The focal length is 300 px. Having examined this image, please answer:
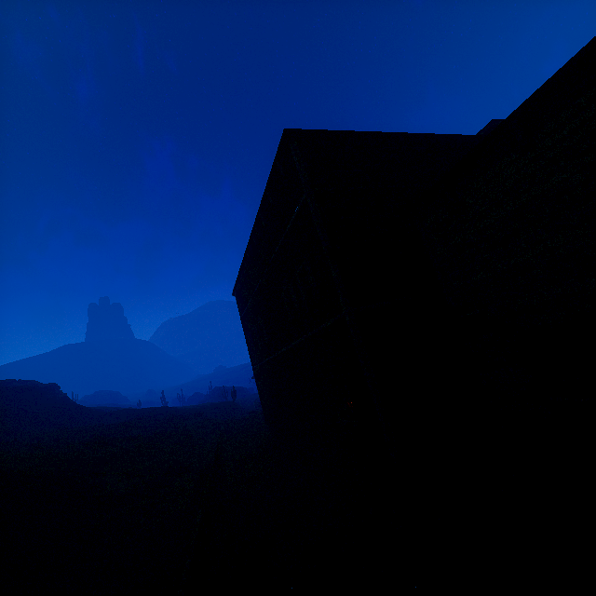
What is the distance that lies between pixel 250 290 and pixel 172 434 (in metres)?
16.6

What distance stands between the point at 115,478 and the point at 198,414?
24614 millimetres

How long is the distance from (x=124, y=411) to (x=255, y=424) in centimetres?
2694

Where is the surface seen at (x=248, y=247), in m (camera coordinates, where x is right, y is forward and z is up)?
(-2.77, 16.55, 2.82)

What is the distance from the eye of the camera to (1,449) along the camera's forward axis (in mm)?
22844

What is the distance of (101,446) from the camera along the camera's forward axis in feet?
64.1

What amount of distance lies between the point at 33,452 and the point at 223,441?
12.2m

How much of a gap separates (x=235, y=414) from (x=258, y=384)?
25.9 m

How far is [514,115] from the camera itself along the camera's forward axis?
5.40 metres

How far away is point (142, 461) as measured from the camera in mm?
18203

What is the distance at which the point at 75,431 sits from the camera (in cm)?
3138

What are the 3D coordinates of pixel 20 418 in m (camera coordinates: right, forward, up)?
(-30.99, 33.22, -13.44)

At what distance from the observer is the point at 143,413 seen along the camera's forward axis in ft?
136

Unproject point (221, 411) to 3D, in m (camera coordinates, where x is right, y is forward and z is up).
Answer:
(-11.55, 44.78, -17.00)

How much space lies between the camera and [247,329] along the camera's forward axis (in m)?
22.0

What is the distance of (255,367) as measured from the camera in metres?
21.7

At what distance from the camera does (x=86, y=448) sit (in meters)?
19.0

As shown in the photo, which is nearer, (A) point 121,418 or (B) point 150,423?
(B) point 150,423

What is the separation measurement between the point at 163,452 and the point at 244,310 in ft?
37.5
